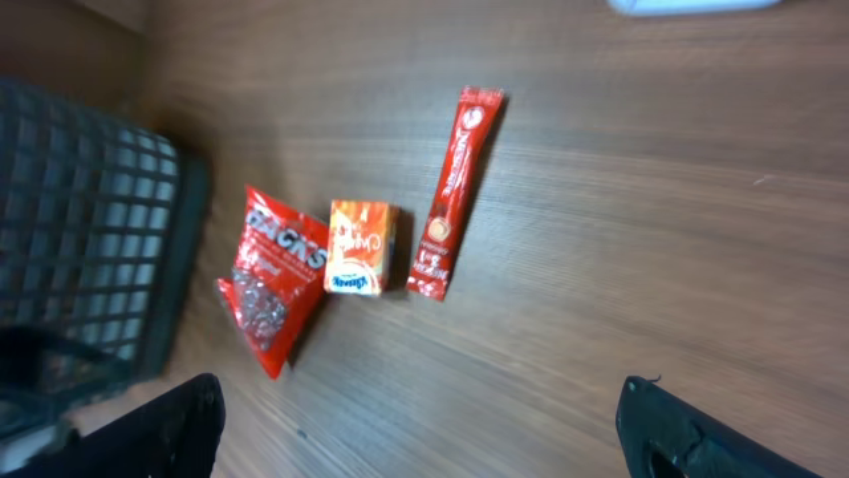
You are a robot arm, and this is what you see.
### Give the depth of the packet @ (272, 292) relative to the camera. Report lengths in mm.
377

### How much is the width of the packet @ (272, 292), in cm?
8.3

